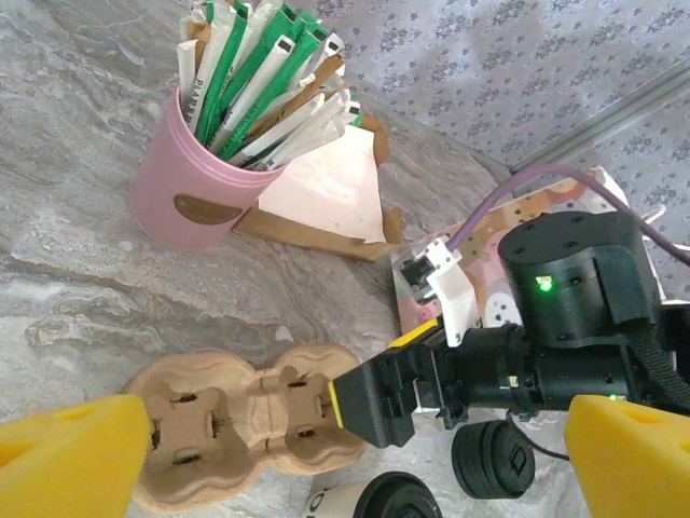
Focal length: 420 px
the point at <86, 476> distance to camera: 0.074 m
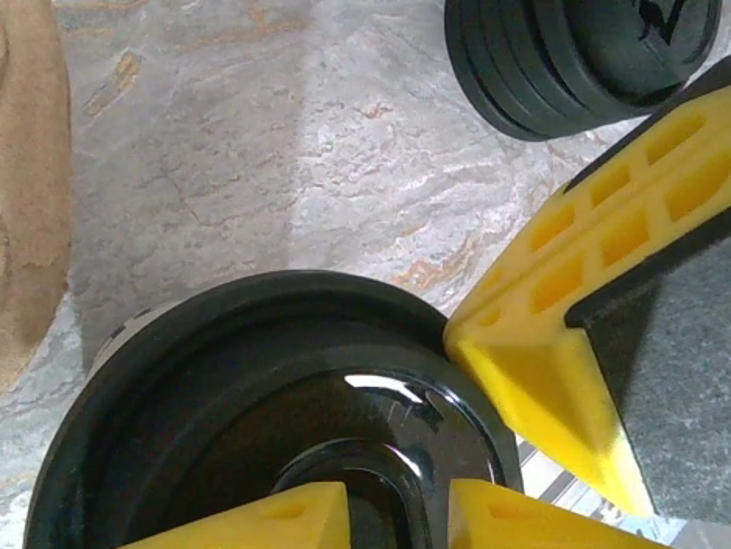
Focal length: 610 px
the point at <476, 119> distance to camera: 0.253 m
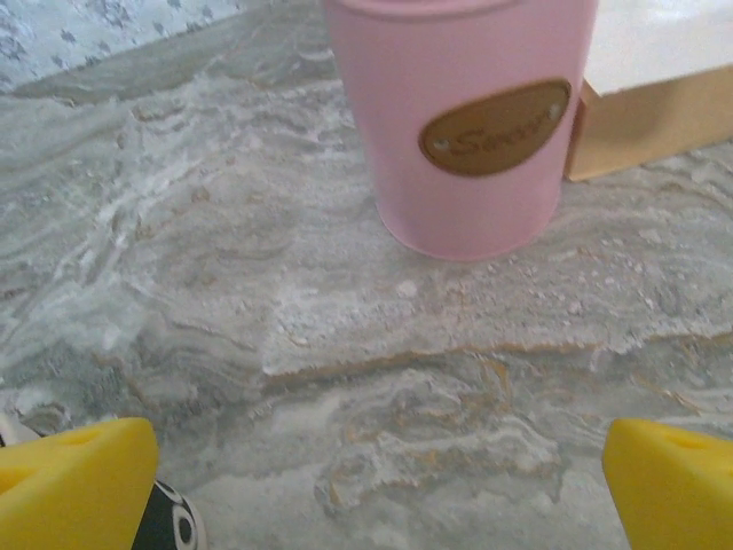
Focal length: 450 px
the point at <140, 251> distance to camera: 0.296 m
